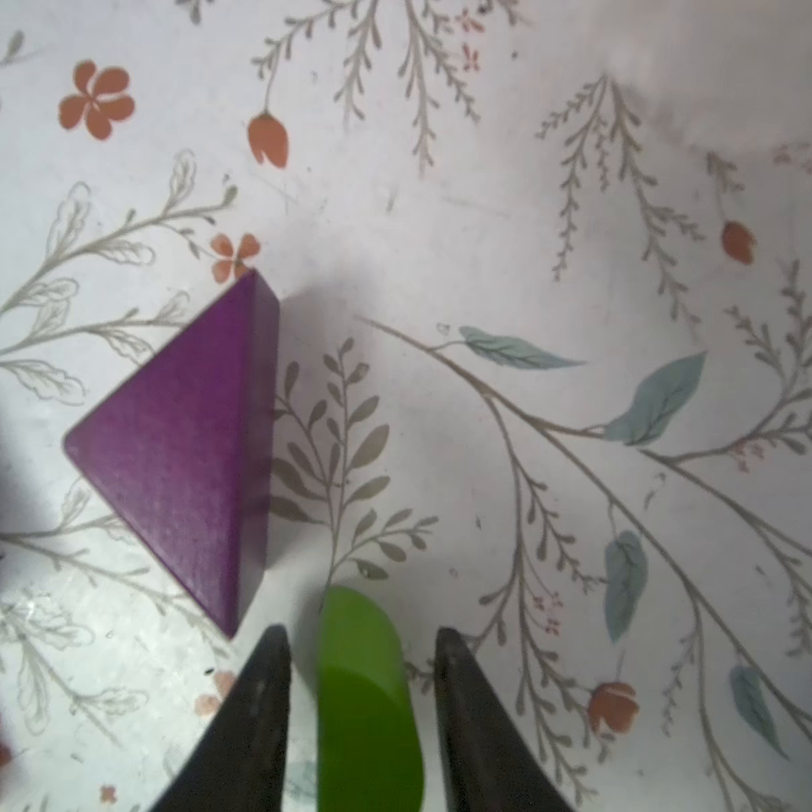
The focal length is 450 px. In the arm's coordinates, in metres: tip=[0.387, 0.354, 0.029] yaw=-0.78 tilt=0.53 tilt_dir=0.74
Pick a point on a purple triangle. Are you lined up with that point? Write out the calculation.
Purple triangle: pixel (170, 446)
Where the gripper would land: (364, 657)
Offset right in the picture ≈ -0.032 m
Offset up in the picture ≈ 0.041 m
Picture right, in the arm's axes = (cos(yaw), sin(yaw)) = (cos(-0.78), sin(-0.78)) = (0.711, -0.703)
Picture up, in the arm's axes = (-sin(yaw), cos(yaw)) = (0.703, 0.711)
Move = offset right * picture right + offset up * picture up = -0.032 * (0.711, -0.703) + 0.041 * (0.703, 0.711) = (0.006, 0.052) m
New position = tip + move = (0.387, 0.354) + (0.006, 0.052) = (0.393, 0.406) m
Length of the move = sqrt(0.006^2 + 0.052^2) = 0.052 m
Lined up (within 0.02 m)? 0.052 >= 0.02, so no
